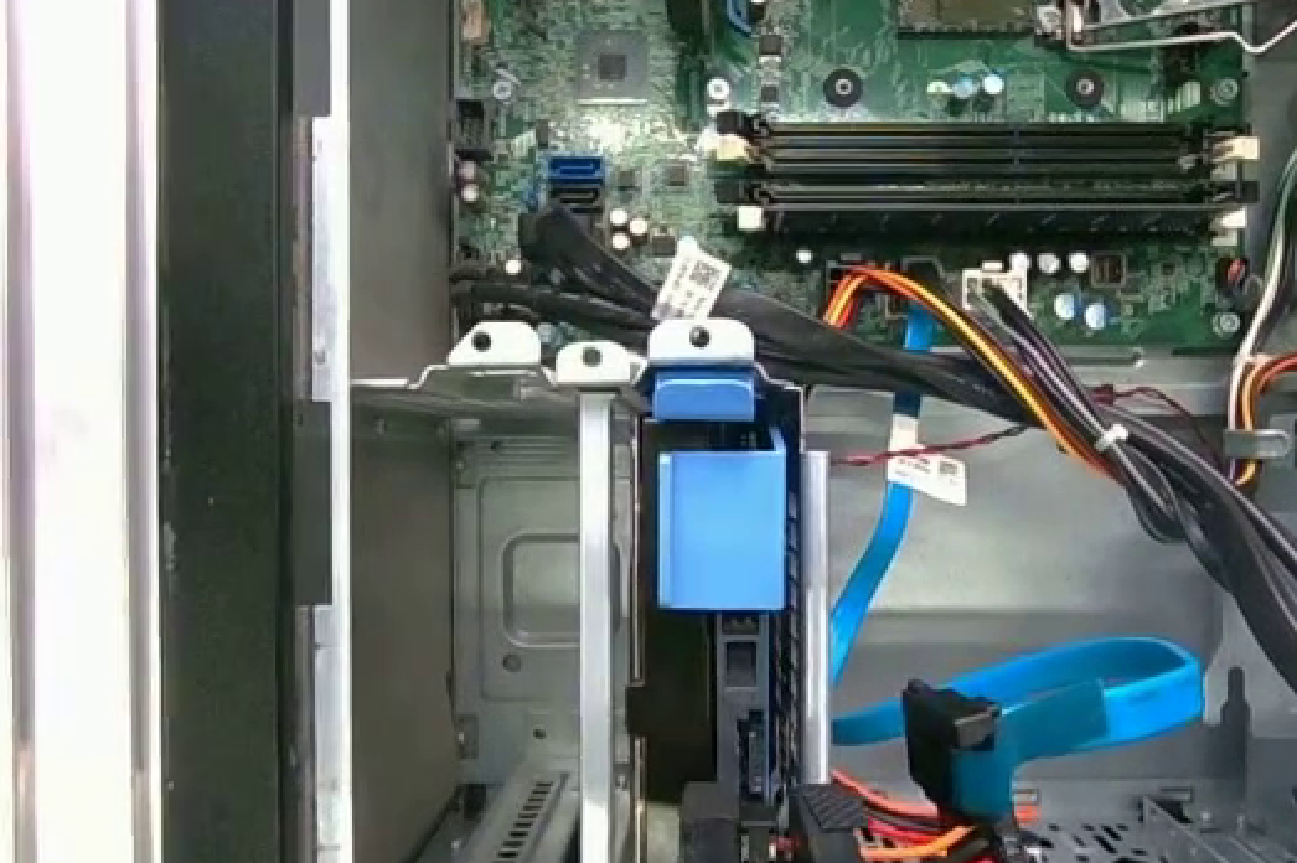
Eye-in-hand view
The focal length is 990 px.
Question: Does the blue plastic latch at (722, 499) measure wider than 3.5 cm across?
Answer: no

